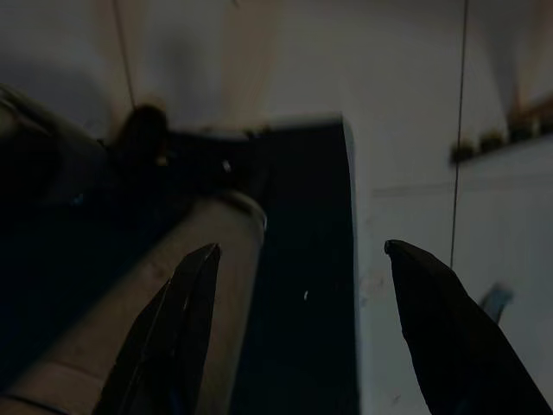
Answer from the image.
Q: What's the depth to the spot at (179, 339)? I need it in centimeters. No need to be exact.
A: 7 centimeters.
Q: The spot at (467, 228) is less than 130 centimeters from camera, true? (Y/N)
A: Y.
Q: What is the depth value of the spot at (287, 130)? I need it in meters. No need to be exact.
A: 0.64 meters.
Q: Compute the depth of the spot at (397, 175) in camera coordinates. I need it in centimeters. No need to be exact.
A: 67 centimeters.
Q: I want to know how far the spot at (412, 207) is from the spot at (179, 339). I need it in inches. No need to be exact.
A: 27 inches.
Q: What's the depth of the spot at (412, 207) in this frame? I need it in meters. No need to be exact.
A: 0.69 meters.
